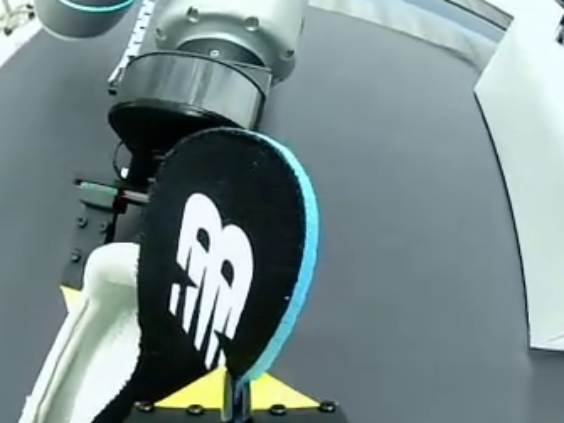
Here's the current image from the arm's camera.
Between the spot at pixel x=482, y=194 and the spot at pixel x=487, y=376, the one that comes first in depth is the spot at pixel x=487, y=376.
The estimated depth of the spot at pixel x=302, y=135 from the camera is 0.34 m.
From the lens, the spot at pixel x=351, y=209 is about 0.30 m away.
